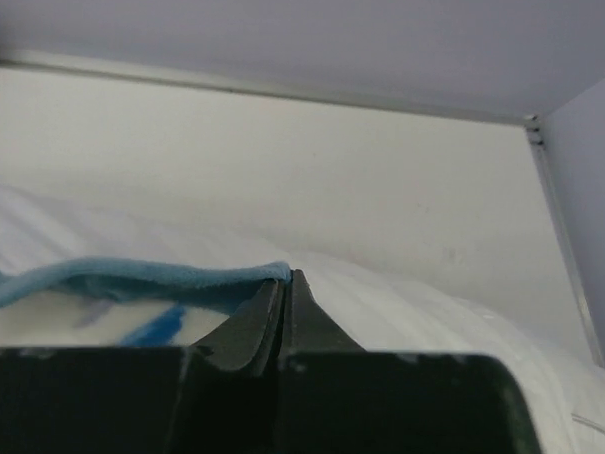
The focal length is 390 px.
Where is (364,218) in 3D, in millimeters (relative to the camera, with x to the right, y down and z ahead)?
(87, -12, 555)

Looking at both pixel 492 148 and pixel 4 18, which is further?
pixel 492 148

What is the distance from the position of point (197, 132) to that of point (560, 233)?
25.00 inches

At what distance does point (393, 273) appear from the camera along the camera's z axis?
1.776ft

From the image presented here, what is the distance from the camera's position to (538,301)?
0.603 metres

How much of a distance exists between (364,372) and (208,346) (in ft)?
0.166

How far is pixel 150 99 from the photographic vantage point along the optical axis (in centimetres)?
51.4

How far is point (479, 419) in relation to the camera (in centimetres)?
2.9

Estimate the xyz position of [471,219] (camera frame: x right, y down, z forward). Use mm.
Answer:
(265, -12, 612)

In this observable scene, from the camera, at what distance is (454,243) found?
588 millimetres

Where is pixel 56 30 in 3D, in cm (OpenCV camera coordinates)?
(-30.3, -24.2, 48.4)

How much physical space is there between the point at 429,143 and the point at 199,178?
368 mm

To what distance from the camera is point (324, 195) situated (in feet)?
1.792

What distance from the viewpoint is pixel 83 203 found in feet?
1.478

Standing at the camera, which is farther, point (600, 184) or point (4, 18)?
point (600, 184)

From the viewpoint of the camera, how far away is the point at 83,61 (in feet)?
1.668

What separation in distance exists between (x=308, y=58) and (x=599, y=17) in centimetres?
40.3

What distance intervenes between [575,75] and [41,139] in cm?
80.7

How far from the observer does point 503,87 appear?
66.7cm

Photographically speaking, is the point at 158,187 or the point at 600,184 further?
the point at 600,184

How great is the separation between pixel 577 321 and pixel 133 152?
27.68 inches
